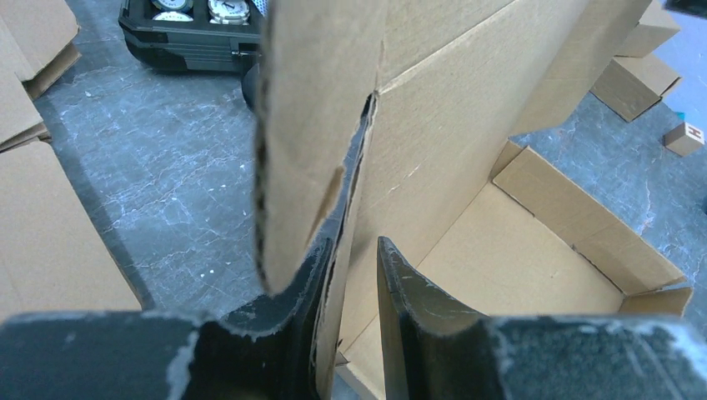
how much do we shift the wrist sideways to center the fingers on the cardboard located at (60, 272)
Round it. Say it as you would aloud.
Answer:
left: eight inches
